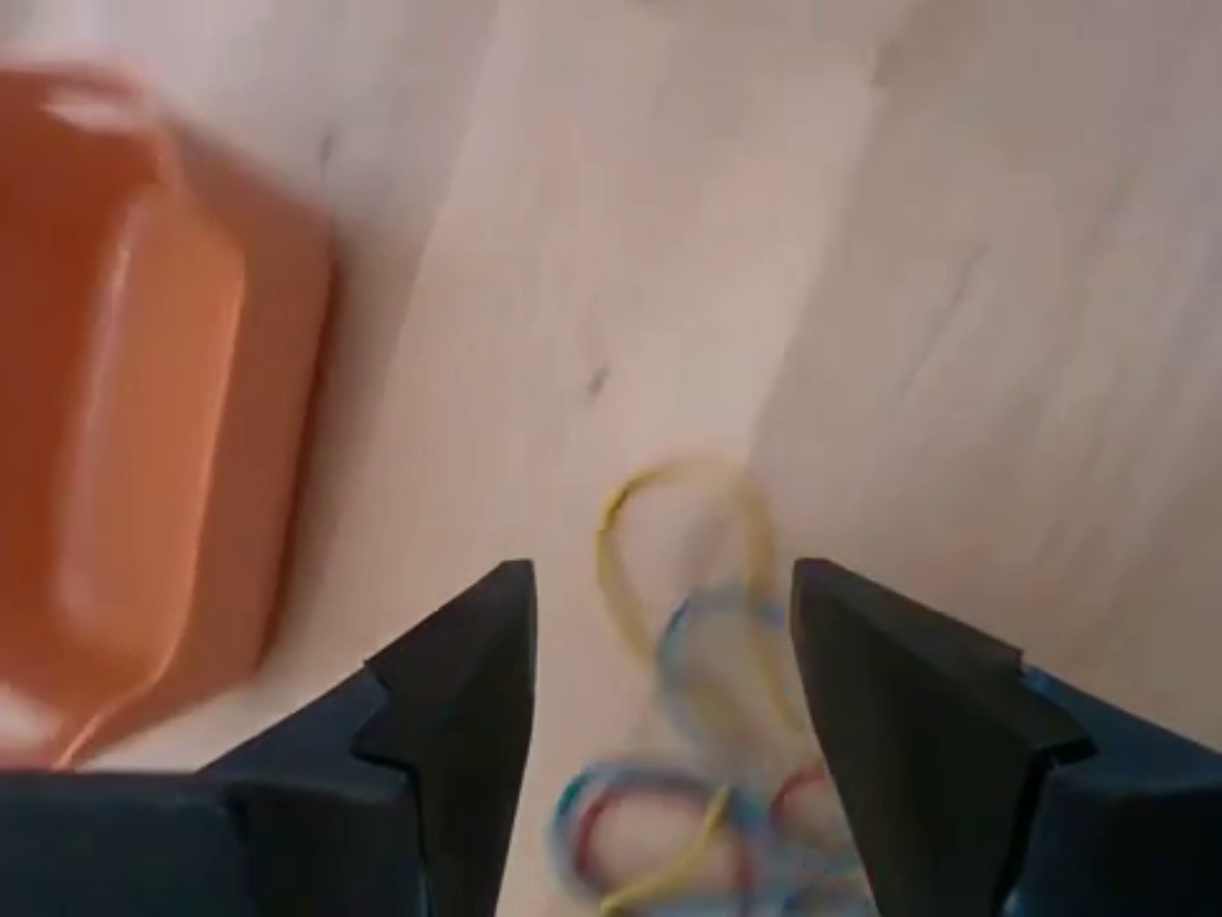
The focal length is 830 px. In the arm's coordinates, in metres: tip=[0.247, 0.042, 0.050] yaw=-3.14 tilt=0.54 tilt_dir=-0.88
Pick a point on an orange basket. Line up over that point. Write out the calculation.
Orange basket: at (52, 513)
Going straight down, the gripper lands at: (745, 579)
Gap right in the image ~ -0.202 m
Gap up in the image ~ 0.013 m
Image right, in the arm's axes = (cos(yaw), sin(yaw)) = (cos(-3.14), sin(-3.14)) = (-1.000, -0.002)
Image up, in the arm's axes = (-sin(yaw), cos(yaw)) = (0.002, -1.000)
Move = gap right * image right + gap up * image up = -0.202 * (-1.000, -0.002) + 0.013 * (0.002, -1.000) = (0.202, -0.013) m
Target = tip + move = (0.247, 0.042) + (0.202, -0.013) = (0.449, 0.029) m
Length of the move = sqrt(0.202**2 + (-0.013)**2) = 0.202 m
Lined up already (within 0.02 m)? 0.202 >= 0.02, so no
